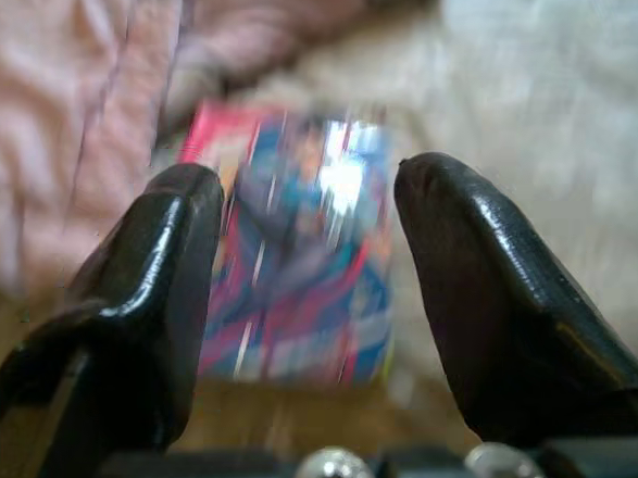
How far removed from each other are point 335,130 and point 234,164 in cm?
8.0

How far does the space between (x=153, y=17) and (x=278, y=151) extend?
171mm

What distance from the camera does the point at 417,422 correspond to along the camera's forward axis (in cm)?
22.0

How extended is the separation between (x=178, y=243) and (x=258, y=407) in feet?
0.59

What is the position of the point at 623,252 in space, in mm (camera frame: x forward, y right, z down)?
(265, 182, 8)

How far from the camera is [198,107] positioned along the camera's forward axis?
34.2 centimetres

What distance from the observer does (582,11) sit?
1.566 ft

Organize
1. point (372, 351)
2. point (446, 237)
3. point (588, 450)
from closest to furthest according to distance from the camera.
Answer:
point (588, 450) → point (446, 237) → point (372, 351)

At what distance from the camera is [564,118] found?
1.151ft

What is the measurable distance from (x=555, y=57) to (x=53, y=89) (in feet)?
1.42

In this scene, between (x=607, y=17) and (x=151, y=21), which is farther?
(x=607, y=17)

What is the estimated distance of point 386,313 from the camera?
226 mm

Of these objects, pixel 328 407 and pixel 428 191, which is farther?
pixel 328 407

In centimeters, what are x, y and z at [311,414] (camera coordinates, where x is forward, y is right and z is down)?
(22.2, -0.4, 8.9)

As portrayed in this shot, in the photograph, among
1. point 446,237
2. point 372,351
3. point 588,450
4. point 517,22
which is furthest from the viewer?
point 517,22

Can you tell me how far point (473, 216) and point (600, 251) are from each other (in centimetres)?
24.4

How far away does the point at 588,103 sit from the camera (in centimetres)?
36.5

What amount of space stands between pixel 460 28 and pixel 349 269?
0.34 m

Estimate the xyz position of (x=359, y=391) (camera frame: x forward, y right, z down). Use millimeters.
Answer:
(220, 20, 76)

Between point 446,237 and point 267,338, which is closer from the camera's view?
point 446,237

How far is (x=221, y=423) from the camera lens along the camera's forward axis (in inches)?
8.83

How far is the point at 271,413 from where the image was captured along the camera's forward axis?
22.2cm

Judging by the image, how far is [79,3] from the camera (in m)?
0.35
